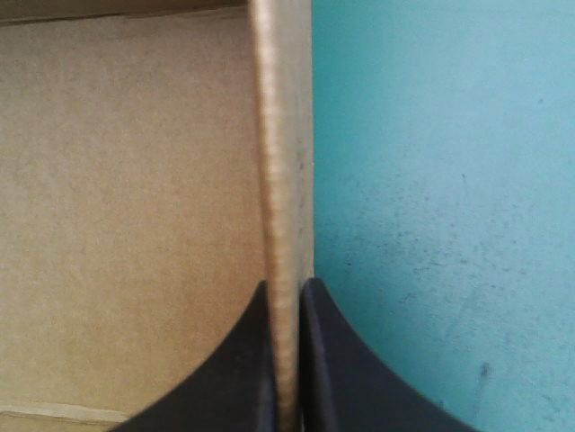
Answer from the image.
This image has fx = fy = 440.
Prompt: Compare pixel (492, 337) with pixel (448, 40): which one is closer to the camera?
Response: Pixel (492, 337)

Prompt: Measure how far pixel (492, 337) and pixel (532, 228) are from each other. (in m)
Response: Around 0.086 m

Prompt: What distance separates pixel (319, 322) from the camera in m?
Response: Around 0.095 m

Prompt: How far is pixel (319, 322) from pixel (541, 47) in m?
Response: Around 0.384 m

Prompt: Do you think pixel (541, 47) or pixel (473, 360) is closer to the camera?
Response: Pixel (473, 360)

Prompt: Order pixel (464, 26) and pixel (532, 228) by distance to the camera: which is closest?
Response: Pixel (532, 228)

